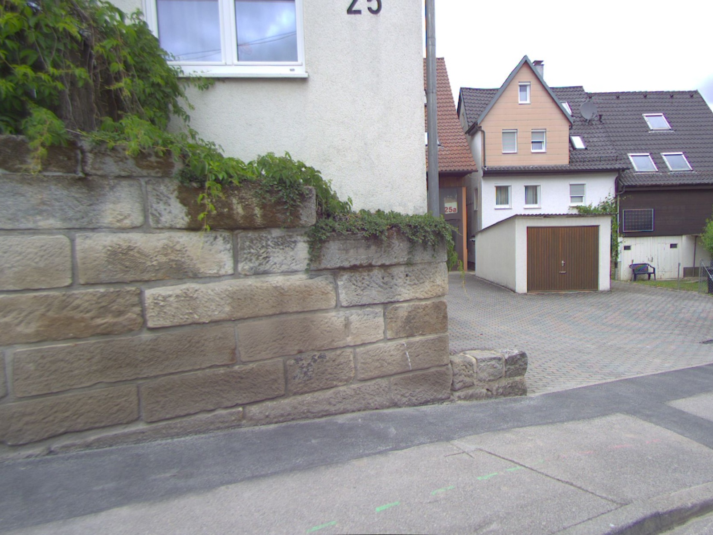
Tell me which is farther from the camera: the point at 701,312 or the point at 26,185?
the point at 701,312

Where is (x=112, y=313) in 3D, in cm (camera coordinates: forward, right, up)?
(299, -159, -29)

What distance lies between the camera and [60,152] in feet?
9.27

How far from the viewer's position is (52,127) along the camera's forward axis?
2.82 m

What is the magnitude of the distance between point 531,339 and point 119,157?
273 inches

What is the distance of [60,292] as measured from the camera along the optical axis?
2.87m

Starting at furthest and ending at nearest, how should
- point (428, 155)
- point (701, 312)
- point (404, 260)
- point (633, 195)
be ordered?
point (633, 195) > point (701, 312) > point (428, 155) > point (404, 260)

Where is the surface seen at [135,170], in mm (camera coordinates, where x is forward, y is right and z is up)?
(2998, -1446, 612)

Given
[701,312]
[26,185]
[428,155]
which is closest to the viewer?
[26,185]

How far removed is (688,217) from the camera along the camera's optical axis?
69.8ft

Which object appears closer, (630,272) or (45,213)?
(45,213)

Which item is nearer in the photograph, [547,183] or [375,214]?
[375,214]

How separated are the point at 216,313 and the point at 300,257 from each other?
74 cm

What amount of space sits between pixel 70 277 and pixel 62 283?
5cm

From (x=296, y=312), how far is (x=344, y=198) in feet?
3.93

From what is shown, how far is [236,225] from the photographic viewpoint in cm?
331

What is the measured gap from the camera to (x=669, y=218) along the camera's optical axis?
21301 millimetres

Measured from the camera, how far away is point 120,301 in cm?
299

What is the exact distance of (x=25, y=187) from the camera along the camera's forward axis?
275 cm

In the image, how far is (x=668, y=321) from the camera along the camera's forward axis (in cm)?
953

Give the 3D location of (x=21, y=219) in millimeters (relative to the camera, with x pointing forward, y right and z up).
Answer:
(2773, -1999, 278)

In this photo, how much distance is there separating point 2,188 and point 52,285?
595 millimetres

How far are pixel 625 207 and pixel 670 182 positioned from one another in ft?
7.79
